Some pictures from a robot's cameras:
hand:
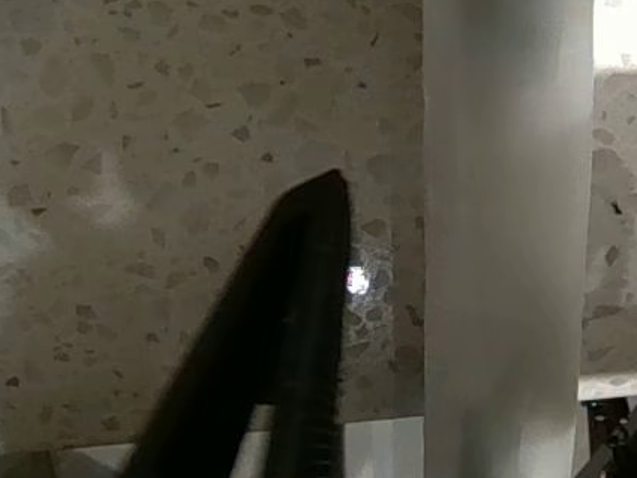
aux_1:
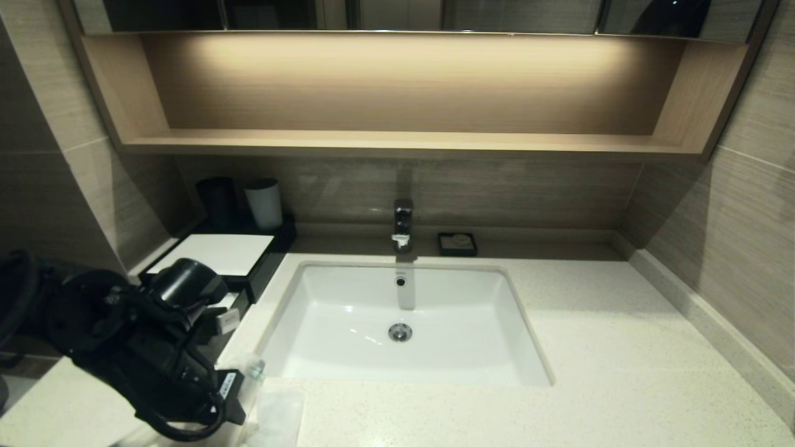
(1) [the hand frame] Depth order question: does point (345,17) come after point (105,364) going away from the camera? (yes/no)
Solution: no
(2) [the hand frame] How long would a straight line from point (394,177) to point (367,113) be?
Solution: Roughly 1.1 centimetres in a straight line.
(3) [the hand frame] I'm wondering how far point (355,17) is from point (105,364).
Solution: The distance is about 6.7 centimetres.
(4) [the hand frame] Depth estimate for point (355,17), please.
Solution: Approximately 13.0 centimetres.
